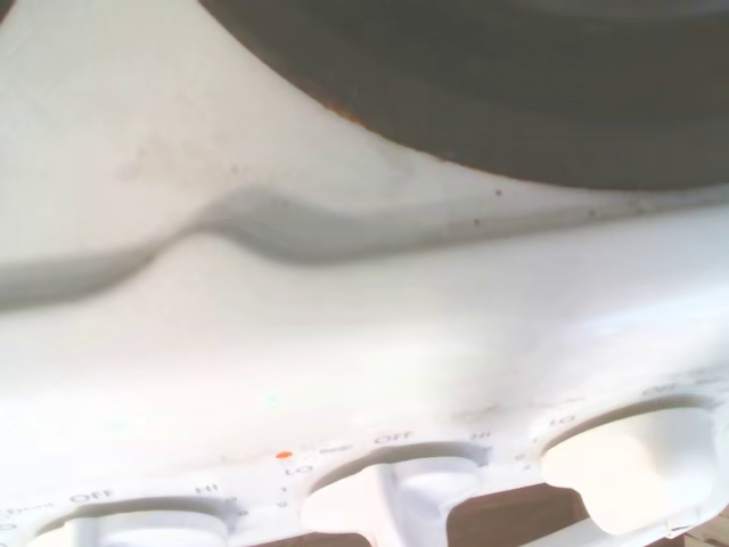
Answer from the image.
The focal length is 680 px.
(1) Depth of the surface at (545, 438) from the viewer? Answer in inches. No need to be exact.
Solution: It's roughly 8 in from the lens.
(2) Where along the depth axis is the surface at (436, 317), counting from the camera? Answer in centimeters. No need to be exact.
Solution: I'd estimate 14 cm.
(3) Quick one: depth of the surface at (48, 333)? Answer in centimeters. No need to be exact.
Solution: That's 13 cm.
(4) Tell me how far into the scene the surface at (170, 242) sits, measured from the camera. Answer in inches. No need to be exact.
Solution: It's roughly 5 in from the lens.
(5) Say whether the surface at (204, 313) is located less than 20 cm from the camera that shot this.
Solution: Yes.
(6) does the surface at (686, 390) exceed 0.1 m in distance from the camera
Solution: Yes.
